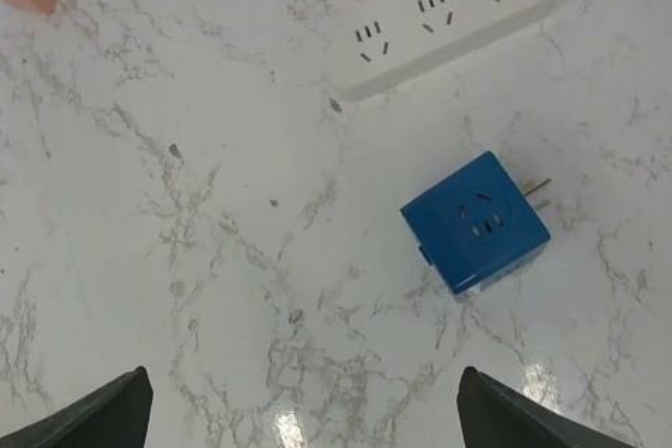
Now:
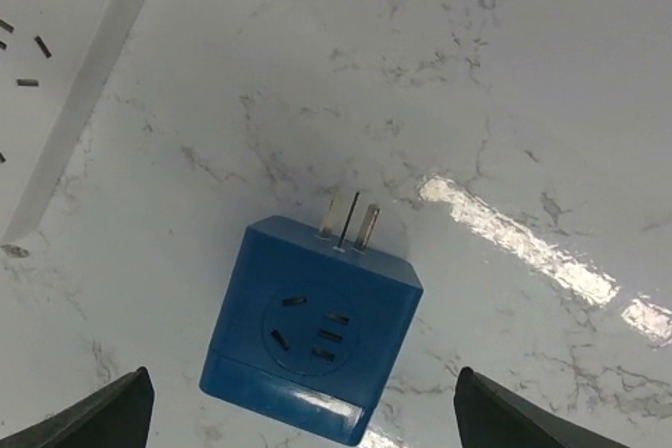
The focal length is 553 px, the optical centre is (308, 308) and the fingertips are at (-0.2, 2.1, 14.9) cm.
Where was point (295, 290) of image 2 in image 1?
[488, 193]
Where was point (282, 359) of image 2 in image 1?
[454, 221]
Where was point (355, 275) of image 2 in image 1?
[524, 206]
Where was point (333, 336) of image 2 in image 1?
[488, 227]
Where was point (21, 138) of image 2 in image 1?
[400, 50]
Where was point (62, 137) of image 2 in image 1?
[414, 67]
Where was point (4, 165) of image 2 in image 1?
[382, 56]
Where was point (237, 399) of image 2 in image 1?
[415, 225]
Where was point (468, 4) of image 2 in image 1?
out of view
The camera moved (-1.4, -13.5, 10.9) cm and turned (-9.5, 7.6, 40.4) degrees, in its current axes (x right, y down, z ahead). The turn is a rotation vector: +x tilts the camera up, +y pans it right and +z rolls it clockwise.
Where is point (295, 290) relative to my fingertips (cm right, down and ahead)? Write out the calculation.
Match in image 1: (488, 193)
Lens distortion: small
Without the rotation = (488, 193) rotated by (9.5, -7.6, -40.4) degrees = (272, 34)
Disparity in y = 34 - 290 = -256 px
Pixels from centre = 34 - 308 = -274 px
Depth = (focal length · move down - pixels from centre · move ahead) / disparity = (553 · (-13.5) - (-274) · 10.9) / (-256) = (-7465.5 - (-2986.6)) / (-256) = -4478.9 / (-256) = 17.5 cm
Right of the camera = (x - centre x) · depth / focal length = (295 - 308) · 17.5 / 553 = -0.4 cm
Down from the camera = (y - centre y) · depth / focal length = (290 - 308) · 17.5 / 553 = -0.6 cm
Offset = (right, down, depth) - fingertips = (-0.4, -0.6, 17.5) - (-0.2, 2.1, 14.9) = (-0.2, -2.7, 2.6) cm
Is that point where the fingertips would close? no
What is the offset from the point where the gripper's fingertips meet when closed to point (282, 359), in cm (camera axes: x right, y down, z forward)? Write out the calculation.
Match in image 1: (454, 221)
Lens distortion: small
Without the rotation = (454, 221) rotated by (9.5, -7.6, -40.4) degrees = (264, 80)
Disparity in y = 80 - 359 = -279 px
Pixels from centre = 80 - 308 = -228 px
Depth = (focal length · move down - pixels from centre · move ahead) / disparity = (553 · (-13.5) - (-228) · 10.9) / (-279) = (-7465.5 - (-2485.2)) / (-279) = -4980.3 / (-279) = 17.9 cm
Right of the camera = (x - centre x) · depth / focal length = (282 - 308) · 17.9 / 553 = -0.8 cm
Down from the camera = (y - centre y) · depth / focal length = (359 - 308) · 17.9 / 553 = 1.7 cm
Offset = (right, down, depth) - fingertips = (-0.8, 1.7, 17.9) - (-0.2, 2.1, 14.9) = (-0.6, -0.4, 3.0) cm
Is that point where the fingertips would close? no
